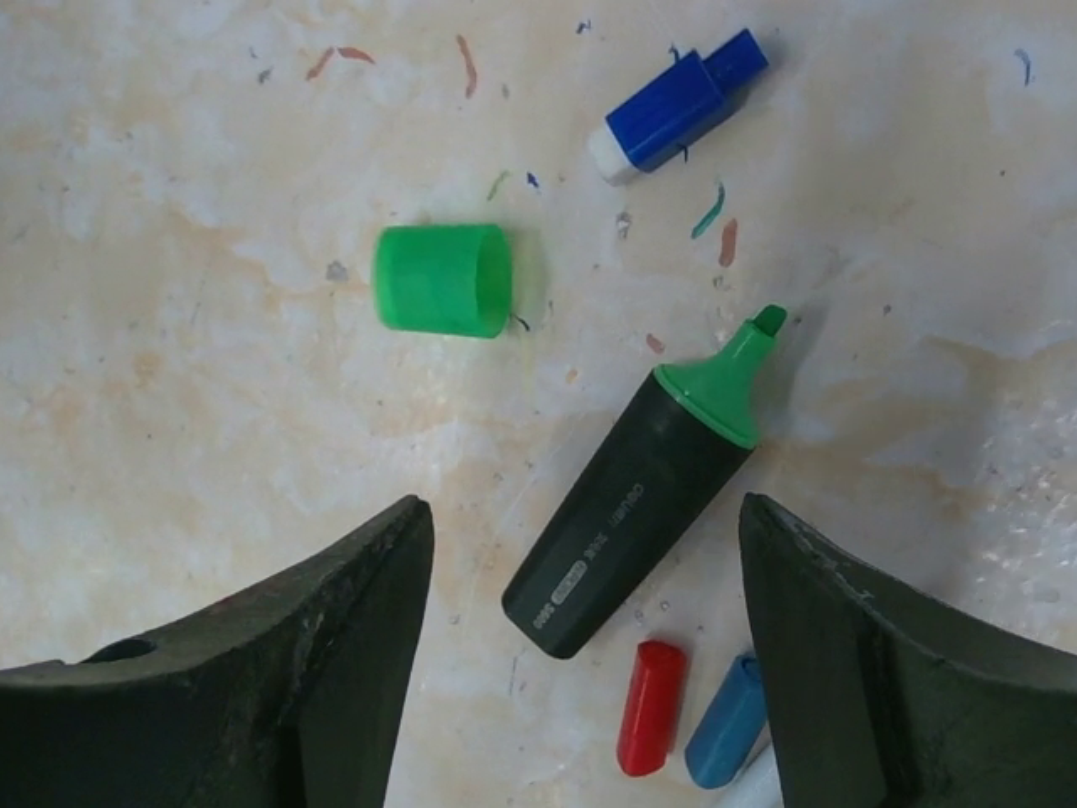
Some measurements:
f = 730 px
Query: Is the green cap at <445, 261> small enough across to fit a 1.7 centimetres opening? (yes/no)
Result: no
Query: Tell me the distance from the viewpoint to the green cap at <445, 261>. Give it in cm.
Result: 16.9
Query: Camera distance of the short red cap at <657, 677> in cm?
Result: 17.2
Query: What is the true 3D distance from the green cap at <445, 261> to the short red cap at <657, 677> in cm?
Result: 10.9
